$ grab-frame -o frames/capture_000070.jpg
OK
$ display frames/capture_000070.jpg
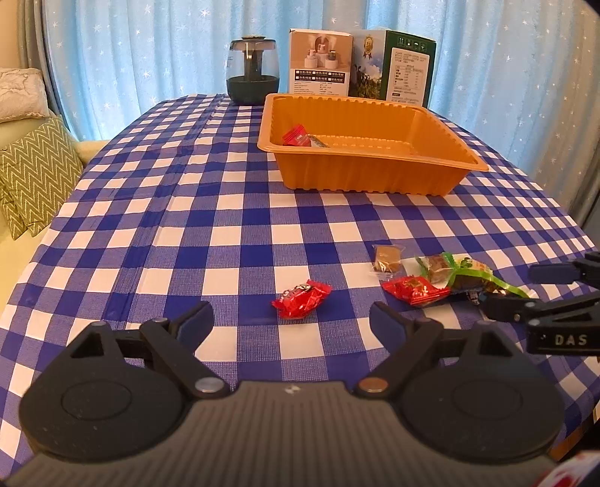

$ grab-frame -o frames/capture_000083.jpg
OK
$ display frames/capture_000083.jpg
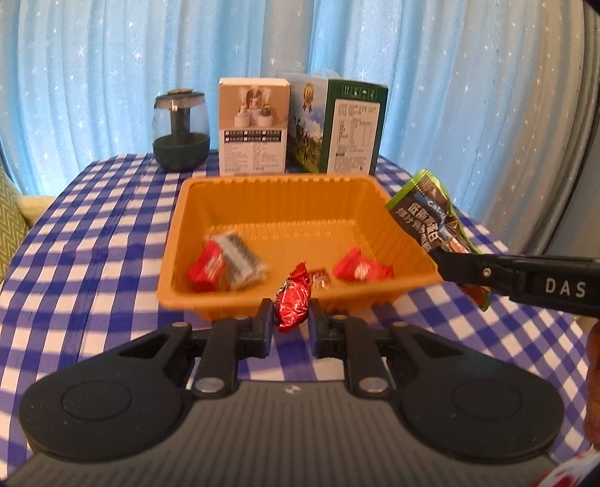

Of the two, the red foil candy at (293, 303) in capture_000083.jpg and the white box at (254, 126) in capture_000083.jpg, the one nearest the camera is the red foil candy.
